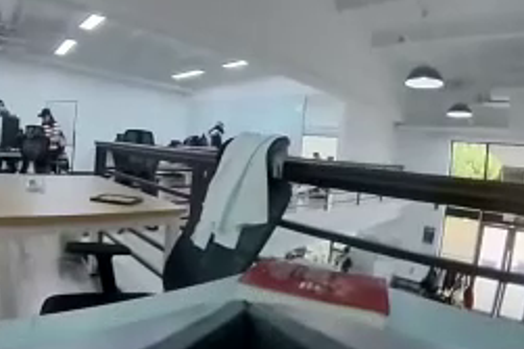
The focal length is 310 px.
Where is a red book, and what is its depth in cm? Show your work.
Location: (274, 278)
Edge pixels: (245, 275), (387, 302)
Span in the image = √((387 − 245)² + (302 − 275)²) = 145 px
True span ≈ 26.7 cm
Depth = focal length × true span / span in the image = 310 × 26.7 / 145 = 57.1 cm
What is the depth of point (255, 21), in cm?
373.3
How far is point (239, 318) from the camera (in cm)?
9.5
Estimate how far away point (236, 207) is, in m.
0.980
